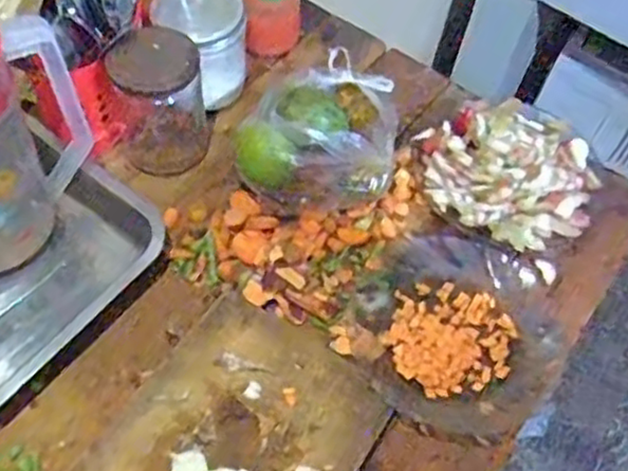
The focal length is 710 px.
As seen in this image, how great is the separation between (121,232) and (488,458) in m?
0.38

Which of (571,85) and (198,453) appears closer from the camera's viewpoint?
(198,453)

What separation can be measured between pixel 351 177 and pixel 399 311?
132 millimetres

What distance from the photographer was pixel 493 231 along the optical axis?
0.68 meters

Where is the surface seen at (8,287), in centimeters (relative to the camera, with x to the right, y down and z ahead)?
(-27.5, 4.6, 64.2)

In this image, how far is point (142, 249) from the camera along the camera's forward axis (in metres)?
0.66

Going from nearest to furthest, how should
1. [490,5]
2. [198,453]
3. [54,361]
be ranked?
[198,453] → [54,361] → [490,5]

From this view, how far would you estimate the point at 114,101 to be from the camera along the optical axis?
0.70 metres

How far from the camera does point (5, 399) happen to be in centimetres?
59.5

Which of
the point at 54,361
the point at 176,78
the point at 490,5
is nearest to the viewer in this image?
the point at 54,361

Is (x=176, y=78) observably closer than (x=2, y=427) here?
No

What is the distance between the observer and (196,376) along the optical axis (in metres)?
0.59

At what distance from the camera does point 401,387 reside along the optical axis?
23.87 inches

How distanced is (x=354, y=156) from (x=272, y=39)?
0.779 feet

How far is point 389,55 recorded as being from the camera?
2.771 ft

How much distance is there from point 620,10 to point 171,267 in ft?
3.65

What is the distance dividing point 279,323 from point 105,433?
169 millimetres

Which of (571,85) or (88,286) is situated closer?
(88,286)

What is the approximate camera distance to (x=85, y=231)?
65.8 centimetres

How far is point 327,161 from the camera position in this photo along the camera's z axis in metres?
0.65

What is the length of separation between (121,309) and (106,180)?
122 millimetres

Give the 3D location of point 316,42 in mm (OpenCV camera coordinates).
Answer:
(3, -236, 866)

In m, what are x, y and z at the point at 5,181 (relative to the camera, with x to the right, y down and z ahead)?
(-0.247, -0.043, 0.567)
